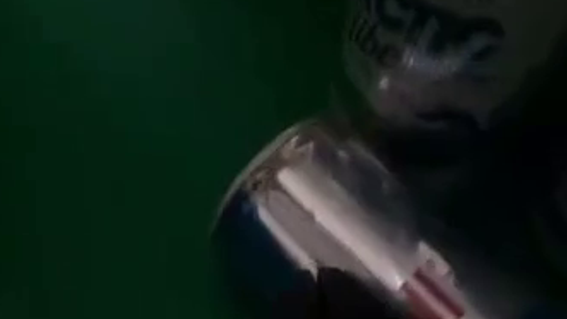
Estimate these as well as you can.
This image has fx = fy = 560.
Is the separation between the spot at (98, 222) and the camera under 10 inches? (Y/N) Y
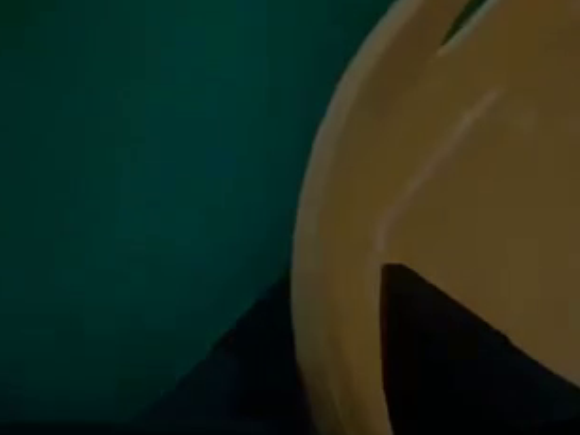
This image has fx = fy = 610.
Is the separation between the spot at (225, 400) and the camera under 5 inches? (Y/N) Y
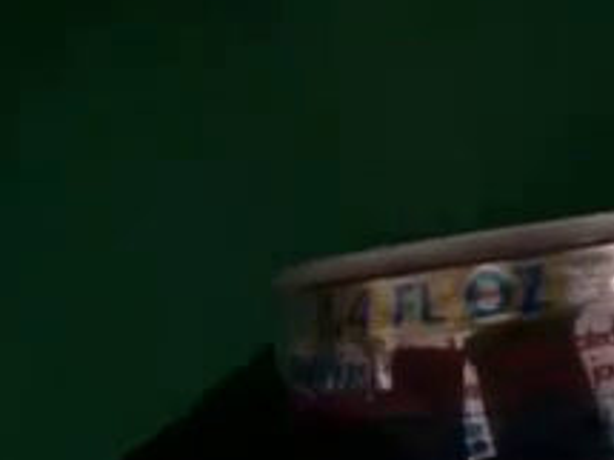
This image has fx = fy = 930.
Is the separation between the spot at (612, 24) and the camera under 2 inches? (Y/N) N
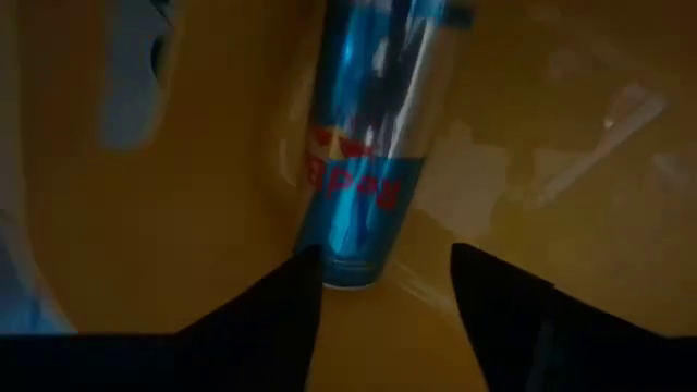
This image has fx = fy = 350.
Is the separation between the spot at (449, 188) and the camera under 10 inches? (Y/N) Y
